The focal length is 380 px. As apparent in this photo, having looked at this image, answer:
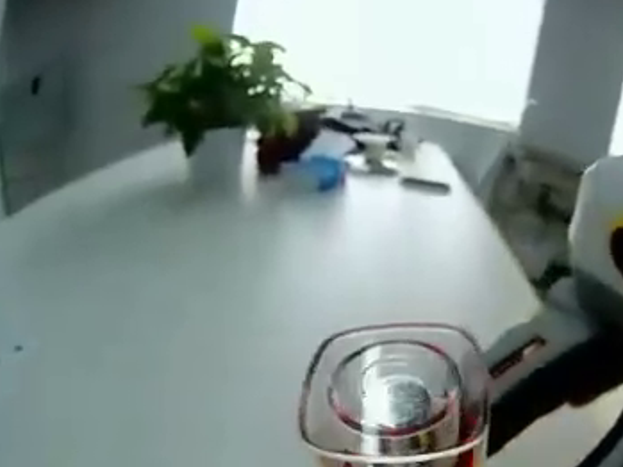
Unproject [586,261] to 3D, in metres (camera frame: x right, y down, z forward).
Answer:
(0.090, 0.005, 0.102)

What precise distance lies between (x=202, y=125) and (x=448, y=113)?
162.9 cm

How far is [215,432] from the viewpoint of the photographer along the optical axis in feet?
0.78

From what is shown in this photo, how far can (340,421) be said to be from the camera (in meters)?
0.07

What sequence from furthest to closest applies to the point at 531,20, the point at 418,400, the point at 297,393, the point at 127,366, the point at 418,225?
the point at 531,20 > the point at 418,225 > the point at 127,366 > the point at 297,393 > the point at 418,400

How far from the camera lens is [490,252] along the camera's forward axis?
54.3 centimetres

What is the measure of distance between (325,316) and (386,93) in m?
1.92

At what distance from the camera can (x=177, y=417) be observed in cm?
25.0

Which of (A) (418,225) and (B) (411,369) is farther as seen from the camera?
(A) (418,225)

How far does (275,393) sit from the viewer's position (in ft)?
0.91

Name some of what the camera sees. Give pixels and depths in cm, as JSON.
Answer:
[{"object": "pump bottle", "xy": [398, 444], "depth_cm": 6.7}, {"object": "white table", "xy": [109, 346], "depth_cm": 32.5}, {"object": "potted plant", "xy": [222, 88], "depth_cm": 73.7}]

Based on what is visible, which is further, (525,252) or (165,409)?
(525,252)

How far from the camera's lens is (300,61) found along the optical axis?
206.0cm

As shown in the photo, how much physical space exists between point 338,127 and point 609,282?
116.3 cm

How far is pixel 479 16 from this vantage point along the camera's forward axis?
5.703 feet

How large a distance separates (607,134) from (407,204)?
1896mm

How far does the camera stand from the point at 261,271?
460 mm

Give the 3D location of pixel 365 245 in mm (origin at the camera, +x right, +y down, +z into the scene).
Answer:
(77, 17, 542)
